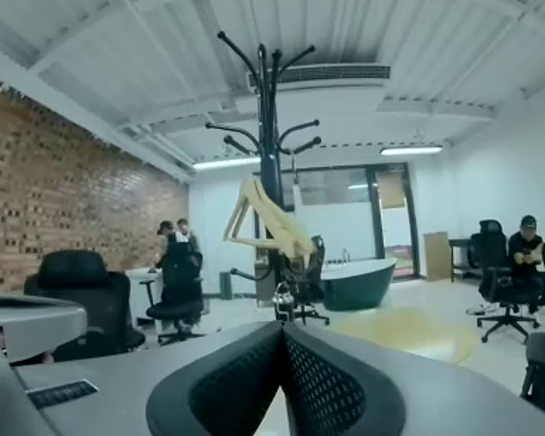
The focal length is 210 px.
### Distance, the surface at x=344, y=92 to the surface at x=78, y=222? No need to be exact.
Around 3.7 m.

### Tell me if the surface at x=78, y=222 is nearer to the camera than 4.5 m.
Yes

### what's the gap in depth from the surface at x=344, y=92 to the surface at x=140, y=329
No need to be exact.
by 0.7 m

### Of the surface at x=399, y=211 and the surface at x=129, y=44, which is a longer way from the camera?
Looks like the surface at x=399, y=211.

